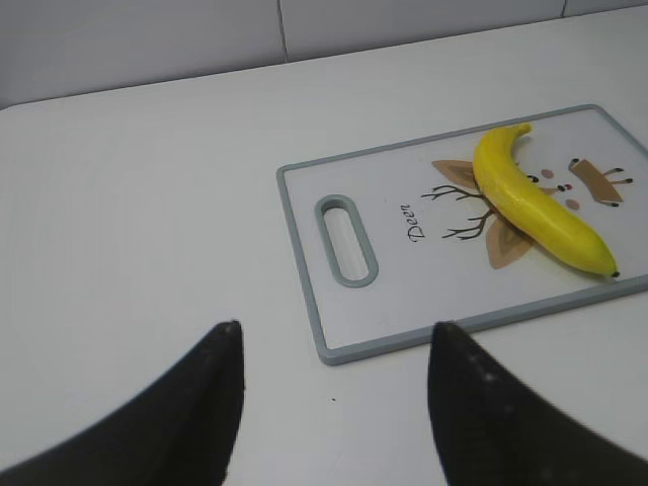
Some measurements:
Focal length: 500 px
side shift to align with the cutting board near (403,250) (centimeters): right: 6
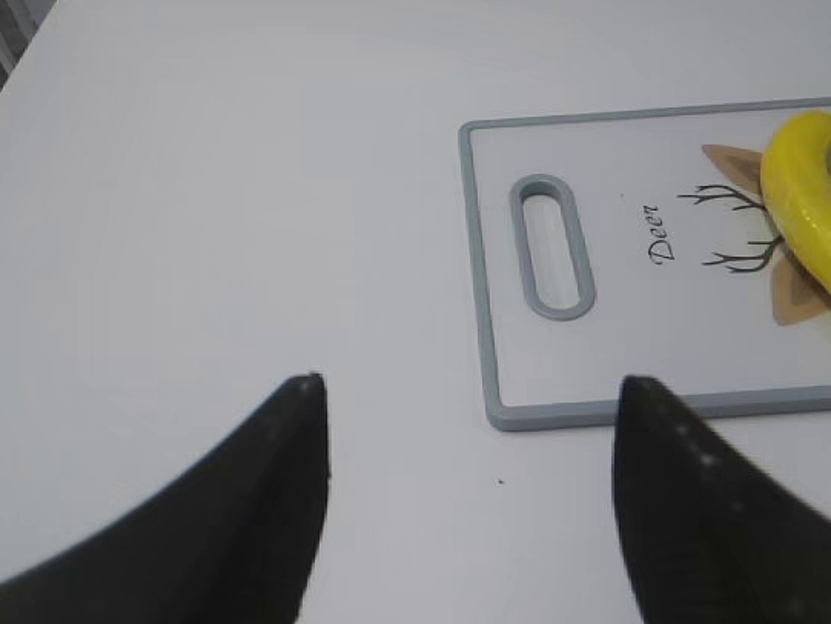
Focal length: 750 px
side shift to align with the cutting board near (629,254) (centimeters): right: 10
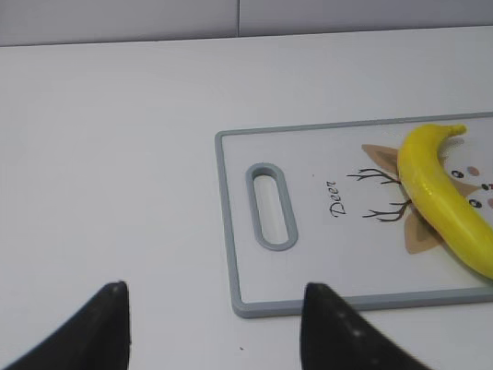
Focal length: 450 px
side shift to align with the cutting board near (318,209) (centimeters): right: 10
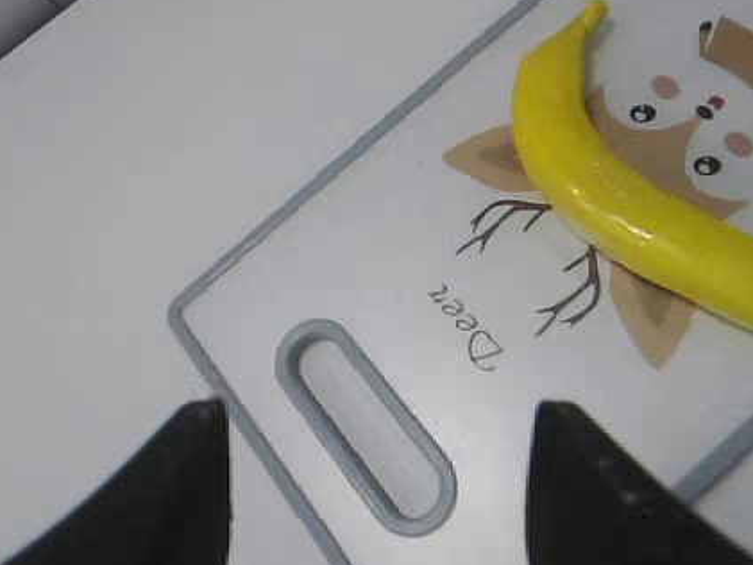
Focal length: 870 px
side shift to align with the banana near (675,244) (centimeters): right: 12
